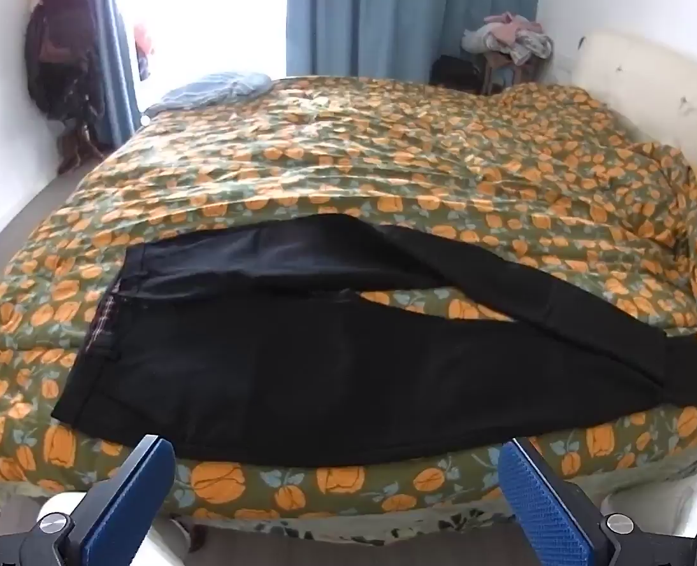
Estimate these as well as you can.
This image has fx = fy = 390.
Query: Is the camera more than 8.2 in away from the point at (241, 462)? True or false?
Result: True
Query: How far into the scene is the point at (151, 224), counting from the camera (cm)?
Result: About 65.4 cm
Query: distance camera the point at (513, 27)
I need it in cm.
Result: About 185.5 cm
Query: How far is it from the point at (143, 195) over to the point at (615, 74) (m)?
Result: About 1.728 m
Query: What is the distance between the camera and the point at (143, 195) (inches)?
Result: About 30.2 in
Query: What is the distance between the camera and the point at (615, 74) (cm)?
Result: About 117.5 cm
